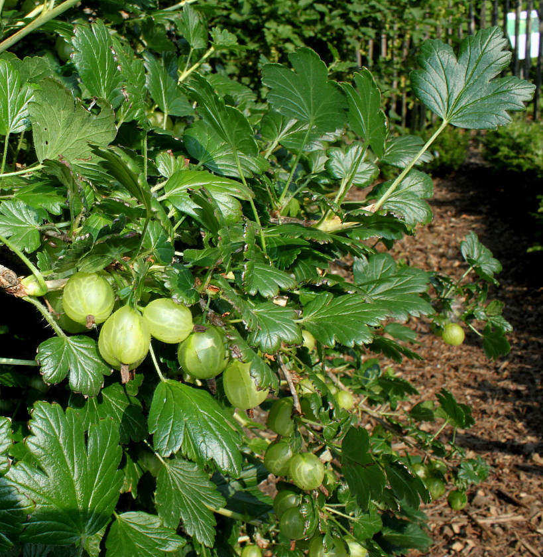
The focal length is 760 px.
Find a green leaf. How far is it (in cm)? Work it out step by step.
Location: (69, 476)
Edge pixels: (65, 544), (71, 410)
Span in pixels = sqrt((71 - 65)**2 + (544 - 410)**2) = 134 px
Physical span ~ 4.0 cm
Depth = focal length * physical span / span in pixels = 760 * 4.0 / 134 = 22.7 cm
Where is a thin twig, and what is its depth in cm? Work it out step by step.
Location: (290, 385)
Edge pixels: (279, 354), (300, 415)
Span in pixels = sqrt((300 - 279)**2 + (415 - 354)**2) = 65 px
Physical span ~ 2.1 cm
Depth = focal length * physical span / span in pixels = 760 * 2.1 / 65 = 24.6 cm
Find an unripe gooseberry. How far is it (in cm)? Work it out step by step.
Location: (124, 339)
Edge pixels: (120, 369), (128, 306)
Span in pixels = sqrt((128 - 120)**2 + (369 - 306)**2) = 64 px
Physical span ~ 1.8 cm
Depth = focal length * physical span / span in pixels = 760 * 1.8 / 64 = 21.4 cm
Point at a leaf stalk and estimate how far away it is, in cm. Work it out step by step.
Location: (408, 168)
Edge pixels: (373, 211), (446, 121)
Span in pixels = sqrt((446 - 373)**2 + (211 - 121)**2) = 116 px
Physical span ~ 4.1 cm
Depth = focal length * physical span / span in pixels = 760 * 4.1 / 116 = 26.9 cm
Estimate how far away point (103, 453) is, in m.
0.24
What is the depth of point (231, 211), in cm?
23.6
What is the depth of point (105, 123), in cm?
24.2
